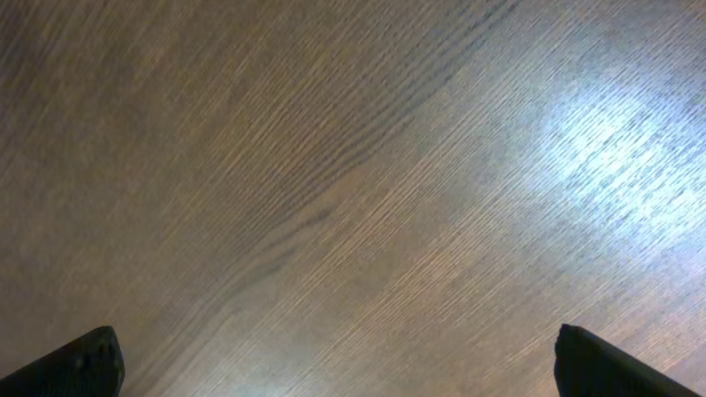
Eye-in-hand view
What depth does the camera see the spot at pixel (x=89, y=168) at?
25 cm, roughly.

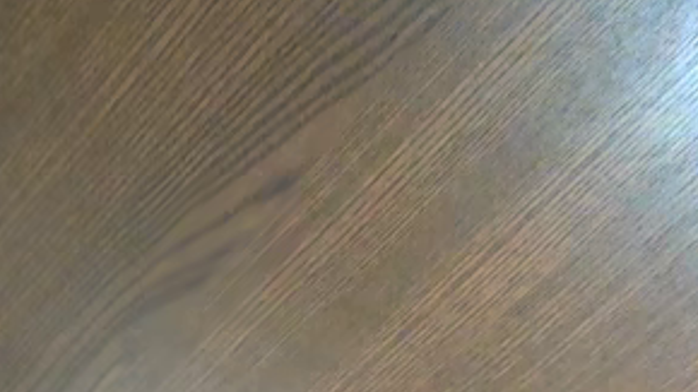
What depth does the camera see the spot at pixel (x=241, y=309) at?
29 cm, roughly.

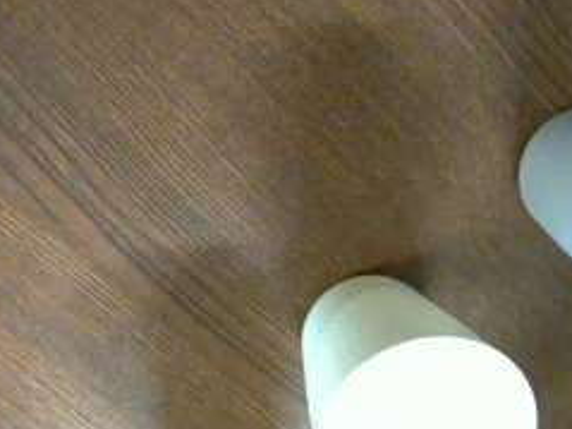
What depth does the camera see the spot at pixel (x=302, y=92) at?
32 cm, roughly.

